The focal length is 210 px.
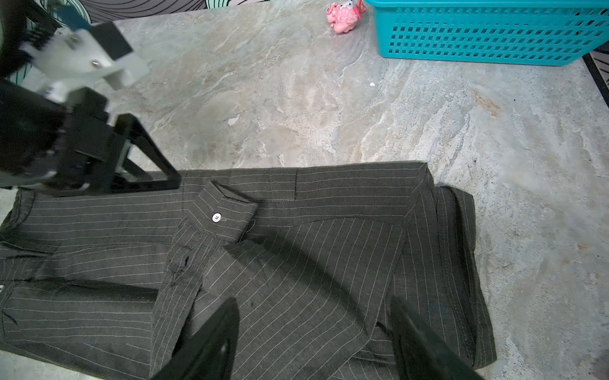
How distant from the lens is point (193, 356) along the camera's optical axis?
6.4 centimetres

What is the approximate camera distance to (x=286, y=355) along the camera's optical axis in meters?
0.23

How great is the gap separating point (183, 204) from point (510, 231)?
43.5 centimetres

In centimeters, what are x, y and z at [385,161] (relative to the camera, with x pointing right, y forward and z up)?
(10.7, 31.1, 3.4)

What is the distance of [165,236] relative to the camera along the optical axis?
0.30 m

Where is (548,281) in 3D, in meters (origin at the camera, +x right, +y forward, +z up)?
(0.258, 0.233, -0.097)

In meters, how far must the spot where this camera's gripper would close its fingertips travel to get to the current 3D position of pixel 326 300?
0.14

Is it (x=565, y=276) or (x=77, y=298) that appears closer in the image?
(x=565, y=276)

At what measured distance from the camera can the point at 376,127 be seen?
13.04 inches

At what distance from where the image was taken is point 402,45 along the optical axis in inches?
13.28

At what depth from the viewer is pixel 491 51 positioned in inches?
12.46

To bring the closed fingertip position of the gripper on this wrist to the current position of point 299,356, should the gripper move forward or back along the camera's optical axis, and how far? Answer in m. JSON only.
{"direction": "forward", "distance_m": 0.132}

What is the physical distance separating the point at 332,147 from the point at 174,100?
323 millimetres

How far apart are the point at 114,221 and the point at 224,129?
0.700 ft

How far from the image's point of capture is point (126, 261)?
0.30m

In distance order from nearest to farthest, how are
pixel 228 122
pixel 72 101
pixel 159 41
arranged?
pixel 72 101, pixel 228 122, pixel 159 41

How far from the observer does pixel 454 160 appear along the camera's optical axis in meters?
0.30

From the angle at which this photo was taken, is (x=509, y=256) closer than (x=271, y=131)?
Yes

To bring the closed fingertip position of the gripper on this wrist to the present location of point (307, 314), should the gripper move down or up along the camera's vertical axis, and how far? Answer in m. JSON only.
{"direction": "down", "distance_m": 0.075}

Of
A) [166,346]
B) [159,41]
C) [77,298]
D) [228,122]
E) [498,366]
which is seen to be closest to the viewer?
[498,366]

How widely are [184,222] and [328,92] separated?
0.30m

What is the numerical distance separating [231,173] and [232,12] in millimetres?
394

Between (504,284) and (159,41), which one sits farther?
(159,41)

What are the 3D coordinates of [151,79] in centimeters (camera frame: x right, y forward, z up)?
(-33.3, 44.4, 20.9)

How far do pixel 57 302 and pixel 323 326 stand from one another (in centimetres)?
32.8

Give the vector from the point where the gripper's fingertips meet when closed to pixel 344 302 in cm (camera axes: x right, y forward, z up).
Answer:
(3.7, 13.9, -6.8)

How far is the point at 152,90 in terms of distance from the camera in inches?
17.04
